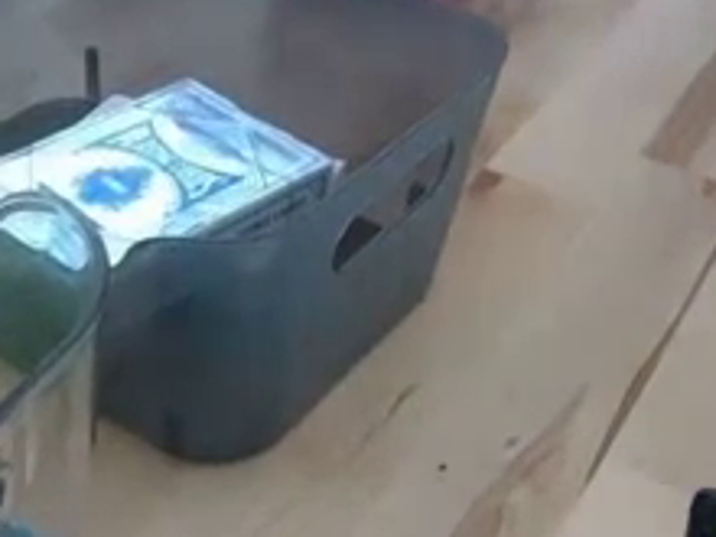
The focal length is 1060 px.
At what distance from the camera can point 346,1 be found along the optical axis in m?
0.34

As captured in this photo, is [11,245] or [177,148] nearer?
[11,245]

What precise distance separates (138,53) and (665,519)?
24.8 cm

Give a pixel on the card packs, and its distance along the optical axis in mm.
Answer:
(144, 167), 304 mm

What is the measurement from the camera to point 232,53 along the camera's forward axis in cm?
37.4

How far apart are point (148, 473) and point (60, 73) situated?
0.20 metres

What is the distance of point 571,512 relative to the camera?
0.27 meters

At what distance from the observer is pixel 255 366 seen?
0.26 m

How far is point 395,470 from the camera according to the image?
0.908 feet

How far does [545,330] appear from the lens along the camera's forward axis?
0.33 m

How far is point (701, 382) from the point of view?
31.6 cm

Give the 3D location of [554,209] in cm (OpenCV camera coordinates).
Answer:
(6.8, -2.0, 38.2)

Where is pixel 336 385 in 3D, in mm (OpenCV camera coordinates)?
(-7, 33, 299)

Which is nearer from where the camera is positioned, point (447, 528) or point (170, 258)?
point (170, 258)

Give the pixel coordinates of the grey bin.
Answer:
(307, 314)

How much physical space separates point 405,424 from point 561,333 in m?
0.07

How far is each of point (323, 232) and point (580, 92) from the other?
0.781 ft

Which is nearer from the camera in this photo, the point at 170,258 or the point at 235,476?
the point at 170,258

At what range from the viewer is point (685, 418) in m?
0.30
